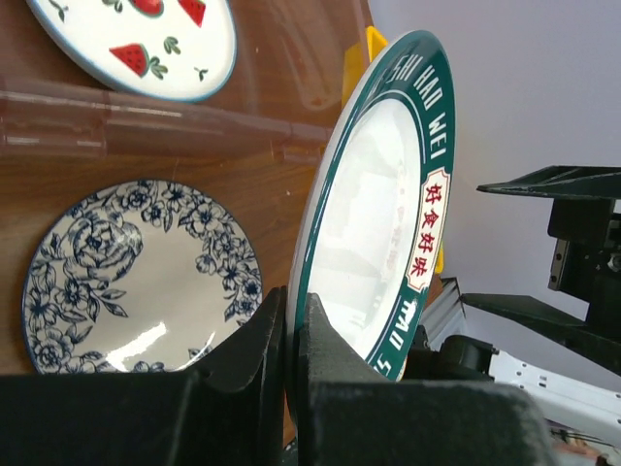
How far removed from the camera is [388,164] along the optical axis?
0.691ft

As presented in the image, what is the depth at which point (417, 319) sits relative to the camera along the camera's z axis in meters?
0.266

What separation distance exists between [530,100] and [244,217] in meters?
0.563

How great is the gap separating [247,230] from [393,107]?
0.288 metres

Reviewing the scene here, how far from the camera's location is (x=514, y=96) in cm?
68.2

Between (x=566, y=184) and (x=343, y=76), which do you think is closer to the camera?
(x=566, y=184)

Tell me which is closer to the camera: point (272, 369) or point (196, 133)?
point (272, 369)

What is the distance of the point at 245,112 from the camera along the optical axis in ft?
1.525

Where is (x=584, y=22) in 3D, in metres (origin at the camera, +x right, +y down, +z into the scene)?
(0.427, -0.340, 0.597)

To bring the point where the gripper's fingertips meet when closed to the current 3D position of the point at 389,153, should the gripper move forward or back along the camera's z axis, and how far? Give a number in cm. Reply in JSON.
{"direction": "forward", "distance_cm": 6.0}

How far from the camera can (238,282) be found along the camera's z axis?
0.410 m

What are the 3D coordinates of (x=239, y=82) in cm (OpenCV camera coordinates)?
(-9.5, -18.9, 46.2)

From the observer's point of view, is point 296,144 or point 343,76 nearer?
point 296,144

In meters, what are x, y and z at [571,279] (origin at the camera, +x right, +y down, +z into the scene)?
(0.215, 0.036, 0.316)

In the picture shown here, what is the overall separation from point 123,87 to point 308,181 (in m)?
0.266

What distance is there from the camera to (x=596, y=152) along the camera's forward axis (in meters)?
0.627

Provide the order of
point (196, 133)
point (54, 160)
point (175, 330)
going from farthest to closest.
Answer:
point (175, 330) → point (54, 160) → point (196, 133)

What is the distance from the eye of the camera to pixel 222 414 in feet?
0.148

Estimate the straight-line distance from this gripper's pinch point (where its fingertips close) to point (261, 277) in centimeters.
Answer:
27.5

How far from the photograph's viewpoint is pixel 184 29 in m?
0.386

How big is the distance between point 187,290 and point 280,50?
0.362 metres

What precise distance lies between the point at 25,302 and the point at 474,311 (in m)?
0.813

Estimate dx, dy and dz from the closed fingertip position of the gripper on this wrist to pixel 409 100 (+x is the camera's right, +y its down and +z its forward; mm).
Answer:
(56, -94, 46)

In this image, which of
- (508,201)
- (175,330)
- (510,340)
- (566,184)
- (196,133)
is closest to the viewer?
(196,133)

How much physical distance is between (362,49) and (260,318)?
0.594 m

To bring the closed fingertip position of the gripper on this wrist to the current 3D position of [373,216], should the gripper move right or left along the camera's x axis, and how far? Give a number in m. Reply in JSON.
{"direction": "right", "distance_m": 0.039}

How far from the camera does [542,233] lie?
709 mm
